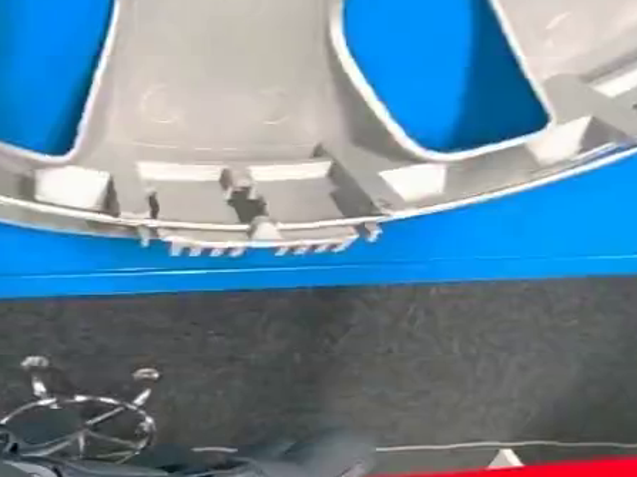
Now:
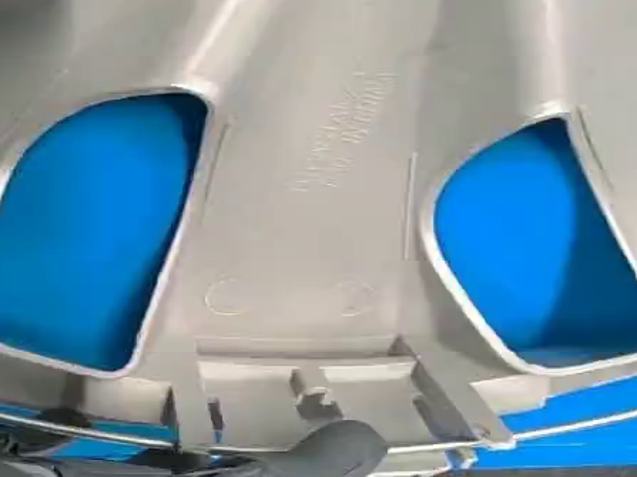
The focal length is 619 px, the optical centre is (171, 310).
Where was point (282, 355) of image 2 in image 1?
[214, 158]
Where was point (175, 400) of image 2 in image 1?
[117, 191]
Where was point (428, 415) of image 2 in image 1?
[341, 202]
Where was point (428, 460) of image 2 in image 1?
[338, 232]
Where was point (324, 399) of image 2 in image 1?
[250, 193]
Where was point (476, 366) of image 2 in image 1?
[384, 159]
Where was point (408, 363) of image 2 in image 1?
[325, 163]
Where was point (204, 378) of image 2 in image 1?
[143, 175]
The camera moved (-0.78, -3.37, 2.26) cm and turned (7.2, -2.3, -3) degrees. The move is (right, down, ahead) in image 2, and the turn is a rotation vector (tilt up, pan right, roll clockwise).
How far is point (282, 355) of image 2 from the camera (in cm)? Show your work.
Match in image 1: (214, 158)
Lens distortion: small
With the camera's turn undone = (214, 158) rotated by (-7.2, 2.3, 3) degrees = (244, 241)
Parallax in y = 241 − 355 = -114 px
Pixels from centre = 241 − 310 = -69 px
Depth = (focal length × move down − pixels from centre × move ahead) ÷ parallax = (619 × (-3.37) − (-69) × 2.26) ÷ (-114) = (-2086.03 − (-155.94)) ÷ (-114) = -1930.09 ÷ (-114) = 16.9 cm
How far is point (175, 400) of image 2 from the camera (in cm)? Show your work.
Match in image 1: (117, 191)
Lens distortion: small
With the camera's turn undone = (117, 191) rotated by (-7.2, 2.3, 3) degrees = (147, 268)
Parallax in y = 268 − 400 = -132 px
Pixels from centre = 268 − 310 = -42 px
Depth = (focal length × move down − pixels from centre × move ahead) ÷ parallax = (619 × (-3.37) − (-42) × 2.26) ÷ (-132) = (-2086.03 − (-94.92)) ÷ (-132) = -1991.11 ÷ (-132) = 15.1 cm
